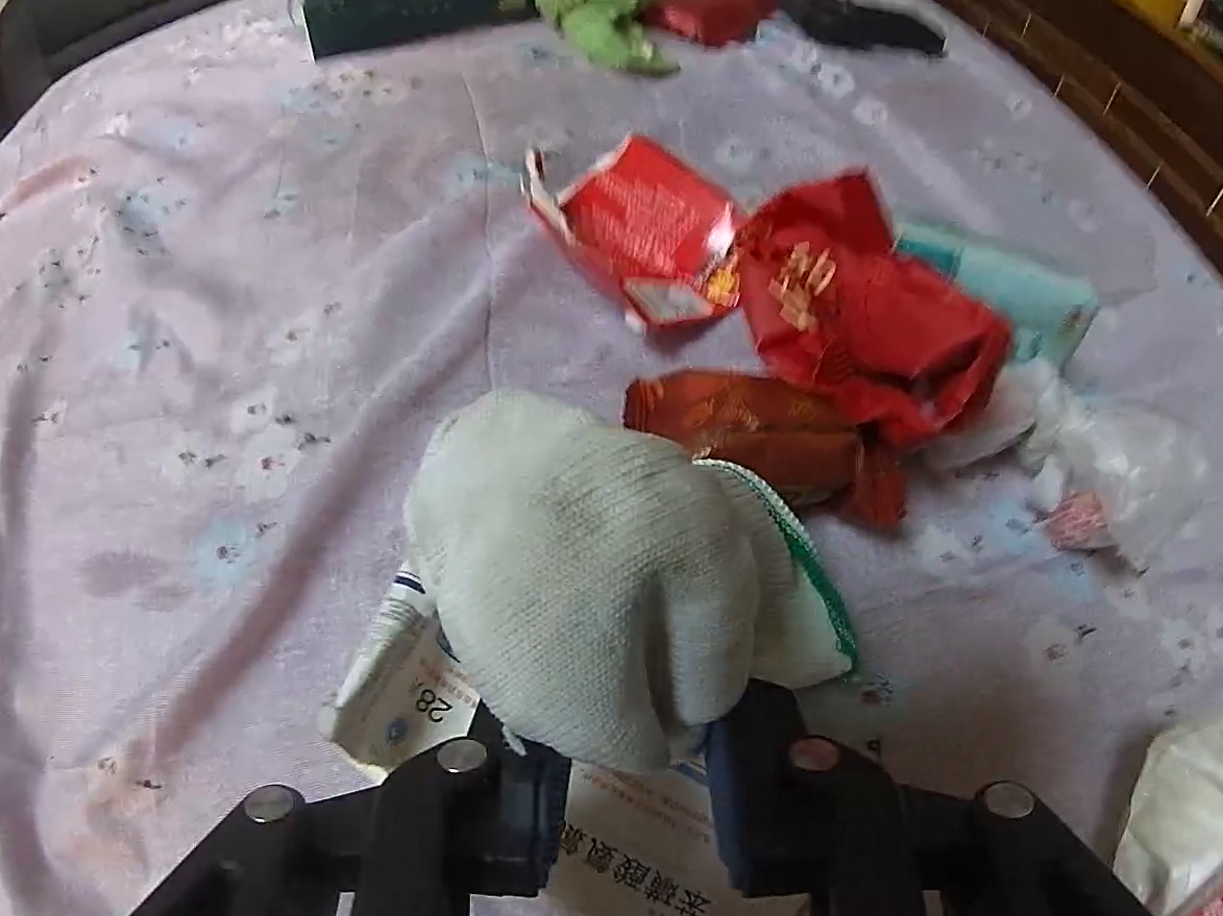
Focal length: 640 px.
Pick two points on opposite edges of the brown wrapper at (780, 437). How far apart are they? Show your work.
Actual span ≈ 7.1 cm
Endpoints: (654, 376), (903, 497)
Apparent span = √((903 - 654)² + (497 - 376)²) = 277 px
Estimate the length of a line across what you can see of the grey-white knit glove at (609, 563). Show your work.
Actual span ≈ 5.9 cm
Endpoints: (522, 392), (700, 740)
Apparent span = √((700 - 522)² + (740 - 392)²) = 391 px
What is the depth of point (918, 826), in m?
0.068
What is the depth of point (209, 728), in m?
0.127
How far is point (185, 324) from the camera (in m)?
0.194
